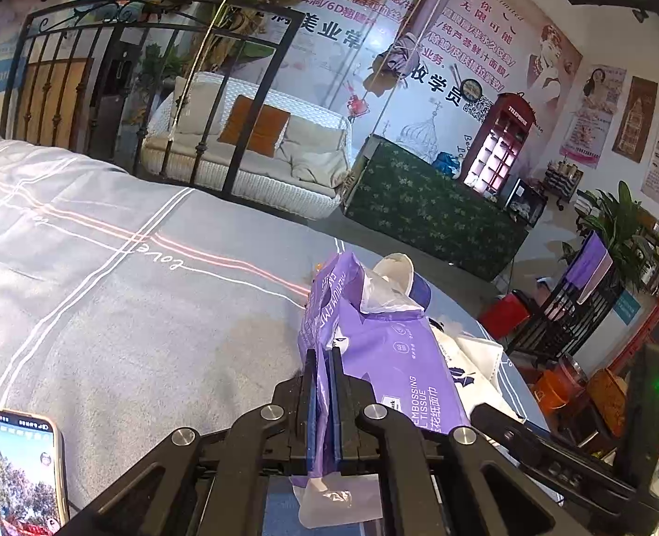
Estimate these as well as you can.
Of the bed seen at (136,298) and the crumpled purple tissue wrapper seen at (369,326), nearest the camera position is the crumpled purple tissue wrapper.
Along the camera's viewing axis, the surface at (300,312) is 34.0 centimeters out.
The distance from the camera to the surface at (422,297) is 36.7 centimeters.
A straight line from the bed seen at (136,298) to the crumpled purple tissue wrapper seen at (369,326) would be 22.9 centimeters long.
